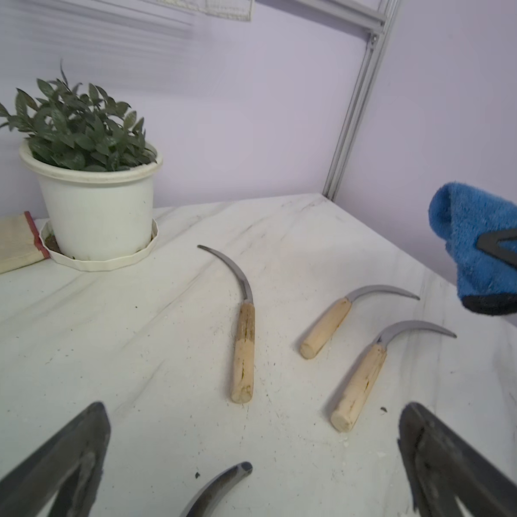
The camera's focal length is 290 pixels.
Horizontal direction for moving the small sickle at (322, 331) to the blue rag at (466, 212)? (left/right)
right
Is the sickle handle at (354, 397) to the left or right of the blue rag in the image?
left
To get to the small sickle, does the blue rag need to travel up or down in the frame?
down
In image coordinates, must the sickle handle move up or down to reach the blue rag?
up
